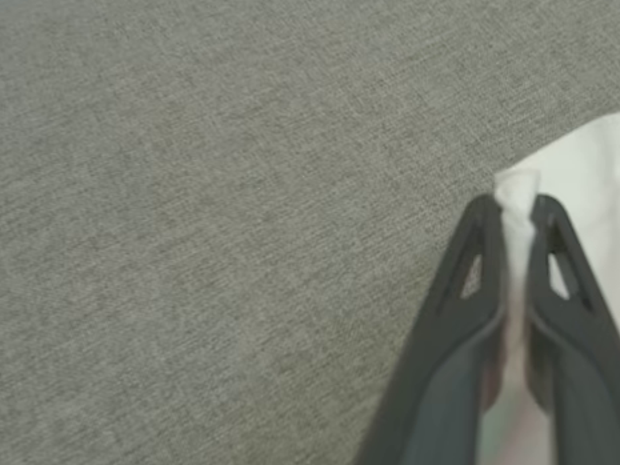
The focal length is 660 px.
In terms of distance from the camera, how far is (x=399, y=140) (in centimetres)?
18.9

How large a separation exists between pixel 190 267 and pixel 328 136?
5.1cm

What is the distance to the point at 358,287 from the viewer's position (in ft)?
0.564

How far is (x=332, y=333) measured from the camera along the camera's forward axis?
16.8 centimetres

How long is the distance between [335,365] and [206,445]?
0.108 feet

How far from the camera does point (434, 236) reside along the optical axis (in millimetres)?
174

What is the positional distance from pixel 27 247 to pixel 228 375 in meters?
0.065

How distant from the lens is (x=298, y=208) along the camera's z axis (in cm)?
18.4

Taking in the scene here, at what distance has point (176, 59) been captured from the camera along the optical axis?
0.709 feet

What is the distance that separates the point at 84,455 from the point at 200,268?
0.158 ft

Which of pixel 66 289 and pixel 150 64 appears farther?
pixel 150 64

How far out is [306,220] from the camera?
0.597 feet

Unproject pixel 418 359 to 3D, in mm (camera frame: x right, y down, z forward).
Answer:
(12, 15, 76)

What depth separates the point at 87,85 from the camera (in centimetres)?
21.6

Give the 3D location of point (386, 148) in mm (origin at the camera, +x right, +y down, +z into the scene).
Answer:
(21, -24, 188)

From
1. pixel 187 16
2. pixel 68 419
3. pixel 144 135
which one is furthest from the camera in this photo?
pixel 187 16

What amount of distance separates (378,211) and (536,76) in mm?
67

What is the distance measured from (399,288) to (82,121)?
0.106m

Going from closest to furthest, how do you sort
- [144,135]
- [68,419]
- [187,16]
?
1. [68,419]
2. [144,135]
3. [187,16]

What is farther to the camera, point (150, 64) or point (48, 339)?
point (150, 64)

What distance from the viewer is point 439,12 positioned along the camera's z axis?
0.209 meters

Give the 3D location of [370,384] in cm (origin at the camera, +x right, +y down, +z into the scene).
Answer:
(1.5, 3.6, 16.2)

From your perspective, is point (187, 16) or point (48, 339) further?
point (187, 16)
